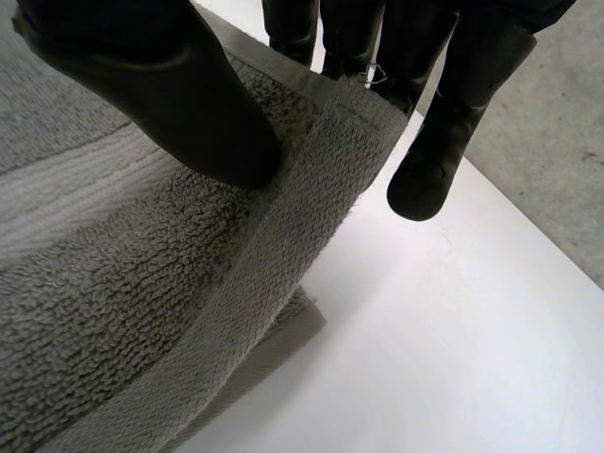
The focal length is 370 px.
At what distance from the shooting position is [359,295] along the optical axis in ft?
0.878

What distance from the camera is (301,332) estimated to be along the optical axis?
226 millimetres

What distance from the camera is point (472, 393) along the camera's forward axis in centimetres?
26.0

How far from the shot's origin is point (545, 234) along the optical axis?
1.721 ft

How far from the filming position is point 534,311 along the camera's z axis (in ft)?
1.222

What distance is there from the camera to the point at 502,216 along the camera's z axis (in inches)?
19.19

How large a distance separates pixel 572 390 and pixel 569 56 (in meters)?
0.387

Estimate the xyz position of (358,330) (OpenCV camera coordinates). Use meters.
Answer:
(0.039, 0.071, 0.247)

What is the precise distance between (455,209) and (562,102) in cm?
21.3

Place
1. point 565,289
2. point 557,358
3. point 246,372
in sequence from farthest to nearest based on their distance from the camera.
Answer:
point 565,289 > point 557,358 > point 246,372

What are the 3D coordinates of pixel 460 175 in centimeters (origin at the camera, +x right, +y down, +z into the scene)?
(21.9, -6.5, 50.3)

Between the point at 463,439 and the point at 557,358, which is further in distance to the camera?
the point at 557,358

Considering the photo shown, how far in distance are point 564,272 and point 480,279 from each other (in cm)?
20.1

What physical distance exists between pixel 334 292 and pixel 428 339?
8.1 cm

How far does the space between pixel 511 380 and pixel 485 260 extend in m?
0.134

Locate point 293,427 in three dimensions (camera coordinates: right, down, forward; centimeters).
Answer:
(-0.3, 10.4, 18.8)

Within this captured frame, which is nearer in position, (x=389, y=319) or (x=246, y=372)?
(x=246, y=372)

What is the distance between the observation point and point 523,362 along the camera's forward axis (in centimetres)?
30.9

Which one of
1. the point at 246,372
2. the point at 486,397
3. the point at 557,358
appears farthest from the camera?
the point at 557,358

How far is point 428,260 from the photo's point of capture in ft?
1.100

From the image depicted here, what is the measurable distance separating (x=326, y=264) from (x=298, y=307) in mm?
47

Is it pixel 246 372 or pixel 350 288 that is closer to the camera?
pixel 246 372

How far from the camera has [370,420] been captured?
21.0 centimetres
